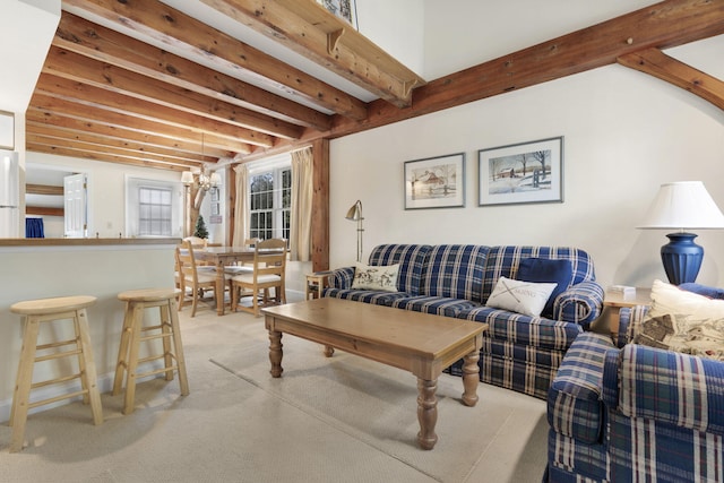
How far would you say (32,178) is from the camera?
7516mm

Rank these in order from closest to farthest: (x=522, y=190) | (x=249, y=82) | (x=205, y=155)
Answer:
(x=522, y=190) → (x=249, y=82) → (x=205, y=155)

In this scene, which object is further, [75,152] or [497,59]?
[75,152]

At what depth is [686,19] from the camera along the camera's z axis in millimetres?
2309

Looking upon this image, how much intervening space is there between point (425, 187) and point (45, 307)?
10.7 feet

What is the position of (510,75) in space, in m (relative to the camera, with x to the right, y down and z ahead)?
(1.35, -1.51, 3.09)

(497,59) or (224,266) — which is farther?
(224,266)

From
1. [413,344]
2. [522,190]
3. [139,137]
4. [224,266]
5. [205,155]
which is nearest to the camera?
[413,344]

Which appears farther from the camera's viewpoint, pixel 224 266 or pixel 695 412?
pixel 224 266

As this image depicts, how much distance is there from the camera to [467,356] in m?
2.05

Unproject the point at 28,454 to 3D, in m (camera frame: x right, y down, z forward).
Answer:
(-1.54, 0.98, 1.57)

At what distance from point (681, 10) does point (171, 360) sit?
429 centimetres

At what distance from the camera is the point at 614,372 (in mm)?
1110

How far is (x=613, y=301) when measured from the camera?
2.06 m

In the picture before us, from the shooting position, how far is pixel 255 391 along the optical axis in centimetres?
221

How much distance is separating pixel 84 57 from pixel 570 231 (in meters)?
4.62

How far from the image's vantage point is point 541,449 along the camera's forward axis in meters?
1.64

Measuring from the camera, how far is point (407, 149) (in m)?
4.01

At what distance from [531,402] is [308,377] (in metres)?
1.48

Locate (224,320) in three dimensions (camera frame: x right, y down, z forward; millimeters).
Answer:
(-1601, 922, 3957)

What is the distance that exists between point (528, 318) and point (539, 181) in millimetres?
1411

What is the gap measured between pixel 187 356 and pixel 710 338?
3.21 meters

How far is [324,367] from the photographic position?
8.61 feet
